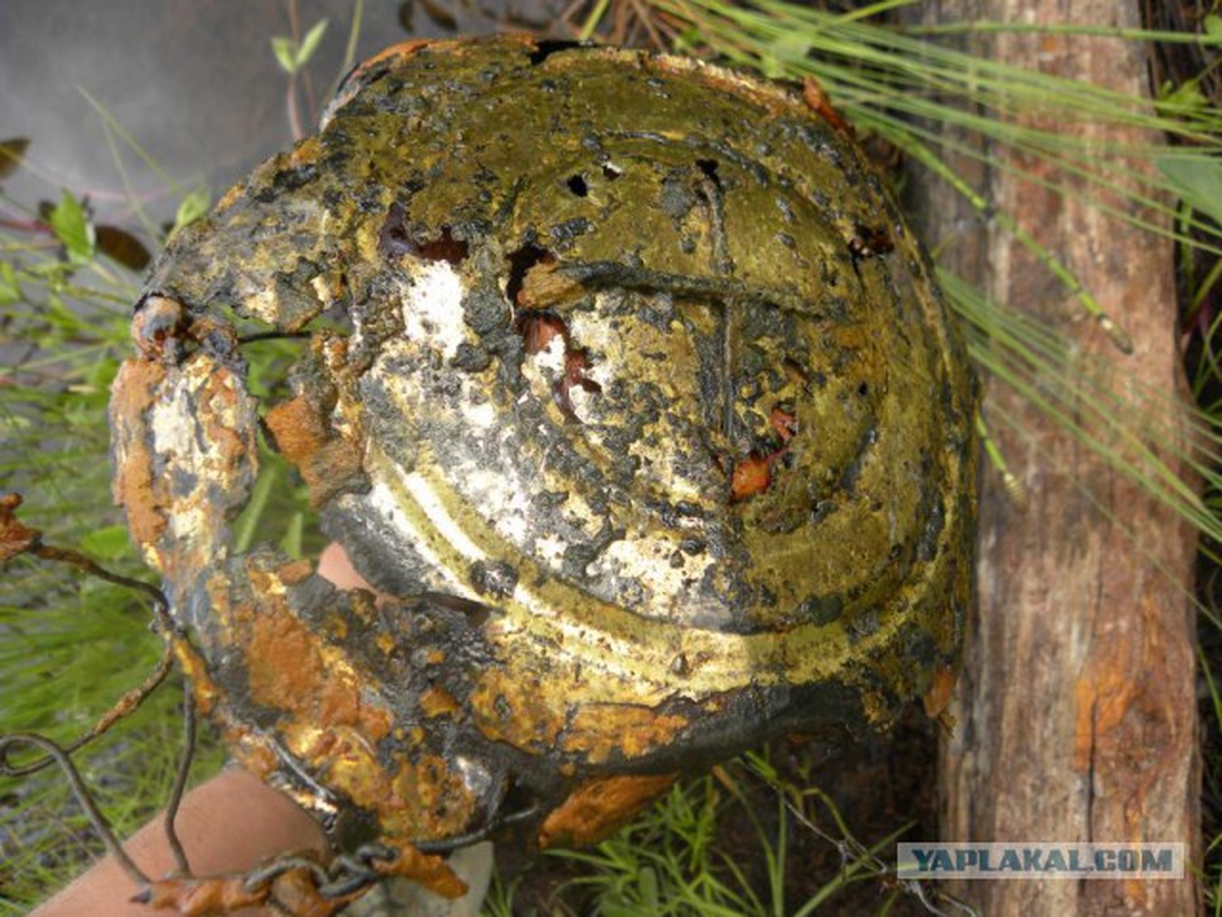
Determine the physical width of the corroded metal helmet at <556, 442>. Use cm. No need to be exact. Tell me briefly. About 25 centimeters across.
